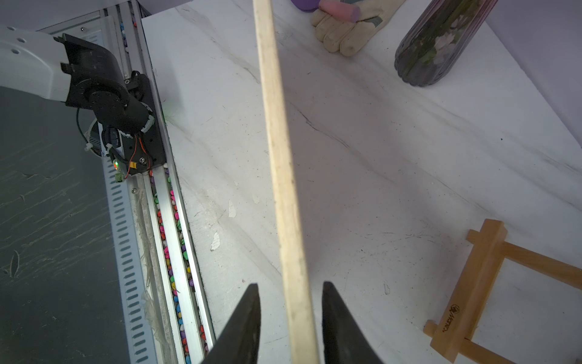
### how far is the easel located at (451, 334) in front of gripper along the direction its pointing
9.1 cm

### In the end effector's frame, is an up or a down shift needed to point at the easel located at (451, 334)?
down

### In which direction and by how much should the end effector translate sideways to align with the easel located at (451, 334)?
21.2 cm to the right

